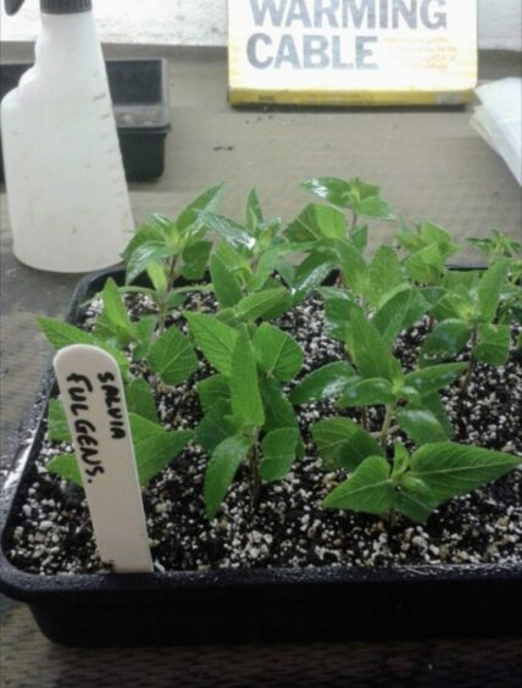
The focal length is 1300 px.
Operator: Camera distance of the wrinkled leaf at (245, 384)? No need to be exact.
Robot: 53 cm
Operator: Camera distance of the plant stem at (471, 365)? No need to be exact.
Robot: 65 cm
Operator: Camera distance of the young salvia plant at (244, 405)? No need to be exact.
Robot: 53 cm
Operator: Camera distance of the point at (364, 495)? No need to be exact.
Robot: 53 cm
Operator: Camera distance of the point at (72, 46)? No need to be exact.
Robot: 83 cm
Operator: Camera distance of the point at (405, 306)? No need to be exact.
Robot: 57 cm
